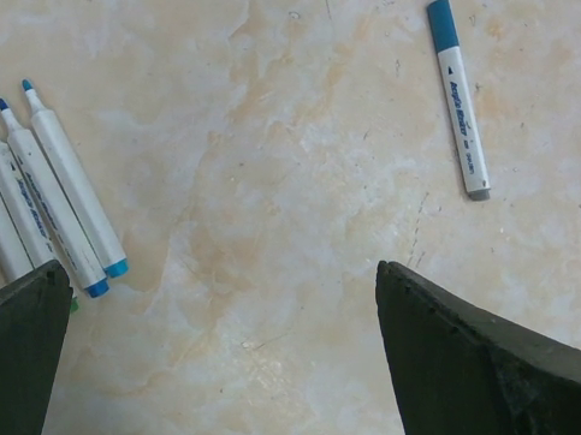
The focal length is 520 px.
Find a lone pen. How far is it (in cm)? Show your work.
Location: (463, 119)
Edge pixels: (436, 0), (479, 201)
Apparent span = sqrt((479 - 436)**2 + (201 - 0)**2) = 206 px
Physical span ~ 12.2 cm
Distance from the camera = focal length * physical span / apparent span = 520 * 12.2 / 206 = 30.8 cm
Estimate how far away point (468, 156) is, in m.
0.304
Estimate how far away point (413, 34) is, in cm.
31.2
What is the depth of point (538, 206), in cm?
32.0
